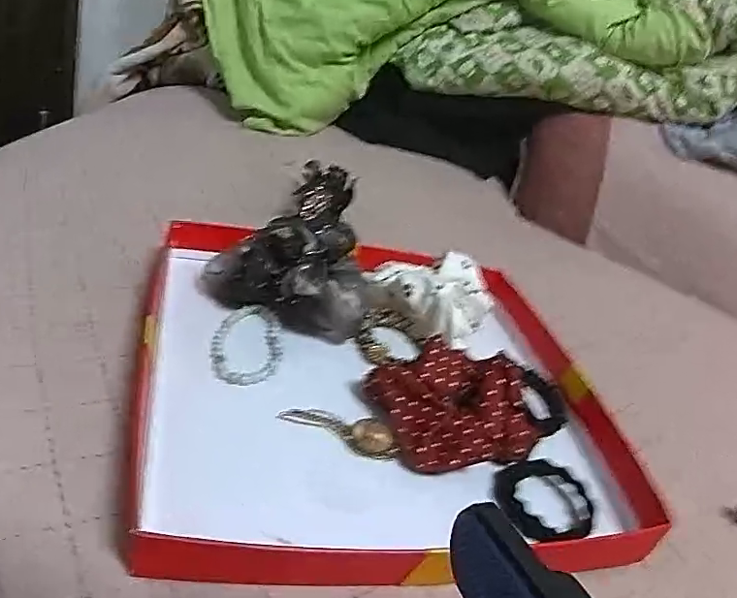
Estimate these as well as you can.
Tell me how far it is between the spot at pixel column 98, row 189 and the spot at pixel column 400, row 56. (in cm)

46.0 cm.

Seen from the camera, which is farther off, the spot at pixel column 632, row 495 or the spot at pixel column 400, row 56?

The spot at pixel column 400, row 56.

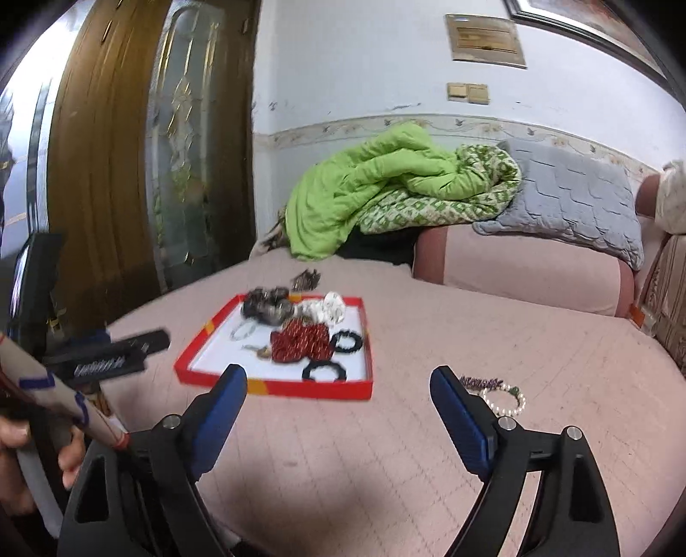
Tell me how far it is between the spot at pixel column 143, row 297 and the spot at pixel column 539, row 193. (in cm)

140.8 cm.

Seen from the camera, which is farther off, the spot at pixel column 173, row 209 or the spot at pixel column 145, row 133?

The spot at pixel column 173, row 209.

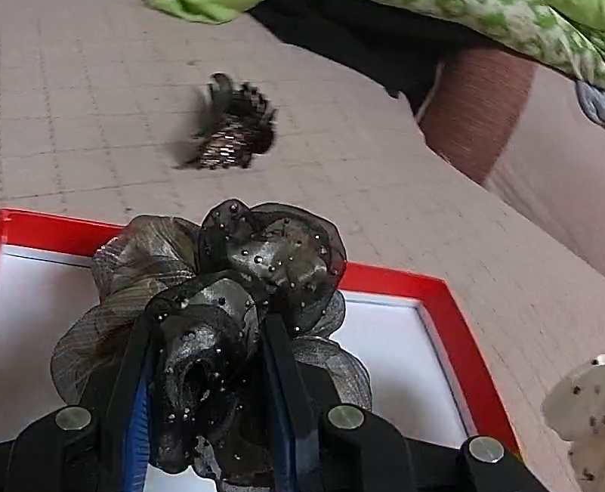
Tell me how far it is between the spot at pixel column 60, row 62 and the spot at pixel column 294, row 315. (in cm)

29.2 cm.

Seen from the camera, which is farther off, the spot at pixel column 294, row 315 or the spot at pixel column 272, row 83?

The spot at pixel column 272, row 83.

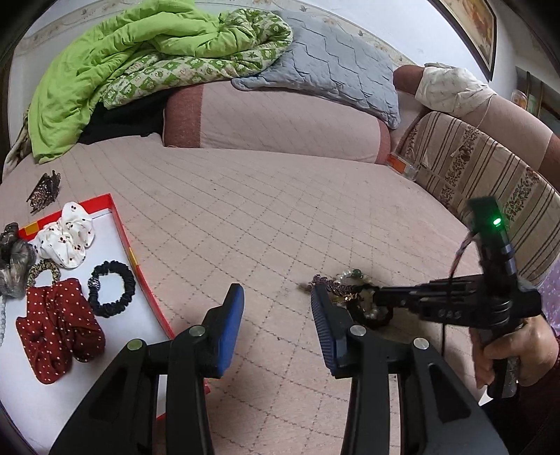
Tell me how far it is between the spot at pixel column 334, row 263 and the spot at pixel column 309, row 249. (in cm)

3.6 cm.

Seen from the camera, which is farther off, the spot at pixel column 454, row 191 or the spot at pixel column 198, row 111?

The spot at pixel column 454, row 191.

